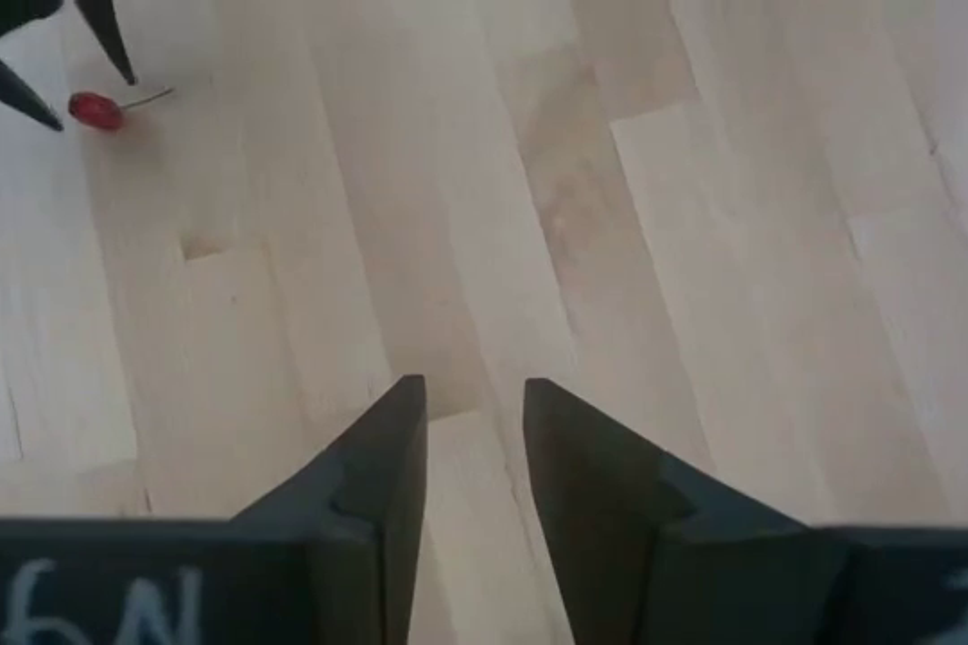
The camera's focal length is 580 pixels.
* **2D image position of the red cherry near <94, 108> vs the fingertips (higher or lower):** higher
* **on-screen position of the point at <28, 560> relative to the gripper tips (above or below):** below
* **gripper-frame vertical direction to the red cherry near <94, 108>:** up
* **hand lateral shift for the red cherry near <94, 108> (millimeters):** left by 184
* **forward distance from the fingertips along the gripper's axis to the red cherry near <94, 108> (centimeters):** 23.2
